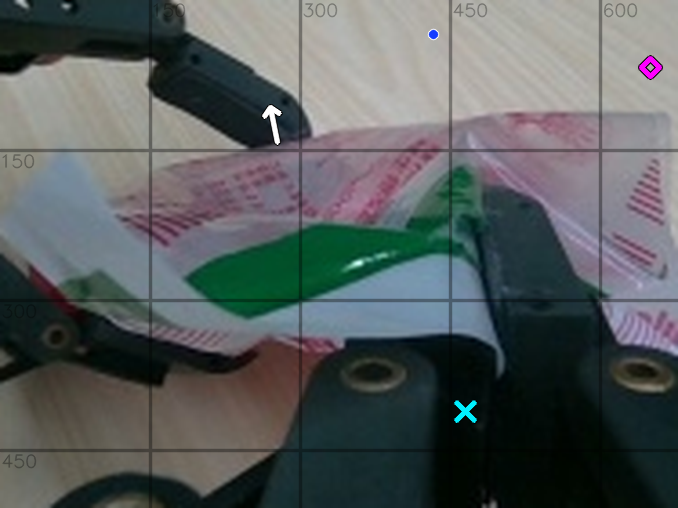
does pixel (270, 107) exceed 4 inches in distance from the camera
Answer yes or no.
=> Yes
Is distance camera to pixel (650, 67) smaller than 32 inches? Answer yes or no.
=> Yes
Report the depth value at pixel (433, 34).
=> ~13.3 inches
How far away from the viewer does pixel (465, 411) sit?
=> ~3.2 inches
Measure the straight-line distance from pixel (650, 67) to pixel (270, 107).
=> ~8.4 inches
